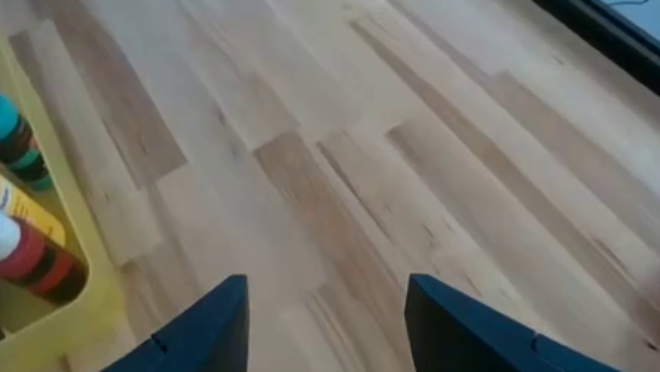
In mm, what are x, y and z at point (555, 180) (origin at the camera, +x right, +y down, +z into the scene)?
(154, -3, 345)

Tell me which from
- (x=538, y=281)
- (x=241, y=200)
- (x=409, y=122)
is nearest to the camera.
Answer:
(x=538, y=281)

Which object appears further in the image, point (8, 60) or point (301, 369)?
point (8, 60)

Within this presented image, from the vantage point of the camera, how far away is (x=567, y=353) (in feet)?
0.228

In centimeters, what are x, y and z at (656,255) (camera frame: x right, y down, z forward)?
(20.4, 4.4, 31.7)

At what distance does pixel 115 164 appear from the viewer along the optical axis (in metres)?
0.363

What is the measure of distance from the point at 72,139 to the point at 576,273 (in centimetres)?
38.2

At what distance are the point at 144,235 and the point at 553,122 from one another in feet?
1.013

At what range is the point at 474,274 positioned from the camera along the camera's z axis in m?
0.314

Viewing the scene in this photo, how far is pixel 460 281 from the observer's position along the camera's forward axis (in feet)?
1.022

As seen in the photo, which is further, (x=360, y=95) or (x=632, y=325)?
(x=360, y=95)

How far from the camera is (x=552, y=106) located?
14.79 inches

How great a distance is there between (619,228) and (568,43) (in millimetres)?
161

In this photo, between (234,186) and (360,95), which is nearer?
(234,186)

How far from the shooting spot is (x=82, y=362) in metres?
0.290

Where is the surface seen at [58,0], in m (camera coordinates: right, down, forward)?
(-0.270, -0.184, 0.461)

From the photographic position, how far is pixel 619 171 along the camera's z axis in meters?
0.347

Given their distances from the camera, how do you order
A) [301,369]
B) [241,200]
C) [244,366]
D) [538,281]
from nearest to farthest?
[244,366], [301,369], [538,281], [241,200]

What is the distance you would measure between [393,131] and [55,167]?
0.782ft

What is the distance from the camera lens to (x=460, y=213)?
335 millimetres

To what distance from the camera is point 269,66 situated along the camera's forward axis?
1.333 feet

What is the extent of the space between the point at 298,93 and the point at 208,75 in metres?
0.080

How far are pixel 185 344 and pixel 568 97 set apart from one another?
38.0 cm
